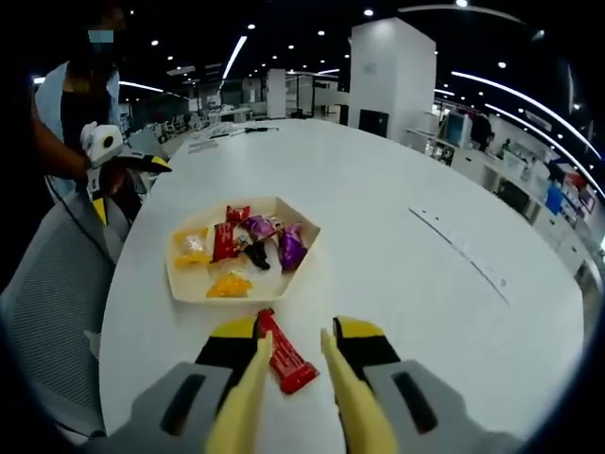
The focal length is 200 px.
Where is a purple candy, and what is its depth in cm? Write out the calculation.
Pixel: (293, 251)
Edges: (279, 249), (303, 244)
Apparent span = sqrt((303 - 279)^2 + (249 - 244)^2) = 25 px
True span ≈ 3.1 cm
Distance = focal length * true span / apparent span = 200 * 3.1 / 25 = 24.8 cm
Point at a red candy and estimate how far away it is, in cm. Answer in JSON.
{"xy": [223, 231], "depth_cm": 27.8}
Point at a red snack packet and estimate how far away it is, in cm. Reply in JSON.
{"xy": [236, 215], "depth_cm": 30.9}
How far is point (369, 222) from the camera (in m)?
0.335
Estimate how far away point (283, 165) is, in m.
0.561
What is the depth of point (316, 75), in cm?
494.6
